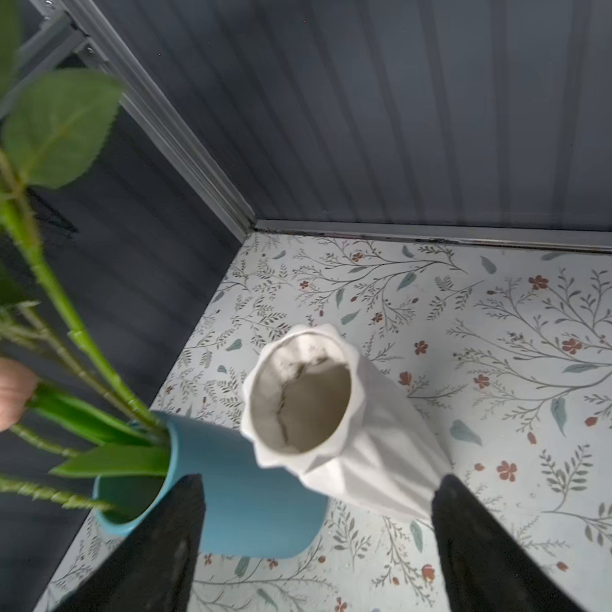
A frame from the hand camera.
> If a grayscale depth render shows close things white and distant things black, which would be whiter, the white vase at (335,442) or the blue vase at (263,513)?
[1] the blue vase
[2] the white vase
2
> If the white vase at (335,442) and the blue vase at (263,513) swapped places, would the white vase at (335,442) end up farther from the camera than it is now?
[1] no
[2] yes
2
